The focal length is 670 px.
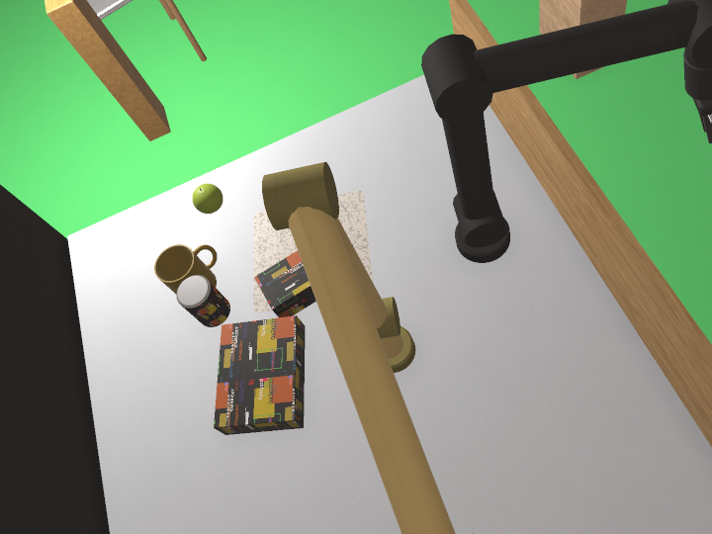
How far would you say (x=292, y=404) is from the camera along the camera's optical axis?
123.8cm

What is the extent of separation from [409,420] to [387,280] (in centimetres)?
68.0

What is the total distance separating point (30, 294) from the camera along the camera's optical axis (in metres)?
1.389

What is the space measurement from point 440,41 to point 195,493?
0.919 metres

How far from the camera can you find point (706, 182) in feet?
7.216

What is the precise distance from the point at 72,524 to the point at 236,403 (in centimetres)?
35.2

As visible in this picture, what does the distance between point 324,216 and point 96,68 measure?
2132mm

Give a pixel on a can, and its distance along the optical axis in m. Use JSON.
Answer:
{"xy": [203, 301], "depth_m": 1.332}

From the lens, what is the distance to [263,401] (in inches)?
49.37

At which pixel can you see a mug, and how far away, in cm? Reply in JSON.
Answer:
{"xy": [180, 264], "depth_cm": 146.5}

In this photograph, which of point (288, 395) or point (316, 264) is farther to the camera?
point (288, 395)

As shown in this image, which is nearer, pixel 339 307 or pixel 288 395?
pixel 339 307

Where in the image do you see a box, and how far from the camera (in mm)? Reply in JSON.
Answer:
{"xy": [260, 376], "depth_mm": 1280}

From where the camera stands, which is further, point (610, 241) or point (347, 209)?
point (347, 209)

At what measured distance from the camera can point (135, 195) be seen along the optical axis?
2.787 metres

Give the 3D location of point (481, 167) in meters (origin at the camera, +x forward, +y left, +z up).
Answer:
(1.105, -0.207, 0.165)

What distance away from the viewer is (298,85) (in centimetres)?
285.8

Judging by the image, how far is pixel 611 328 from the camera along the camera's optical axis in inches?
47.96

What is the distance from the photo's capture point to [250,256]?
1487mm

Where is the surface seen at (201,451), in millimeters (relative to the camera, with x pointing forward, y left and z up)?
(1300, 302, -360)
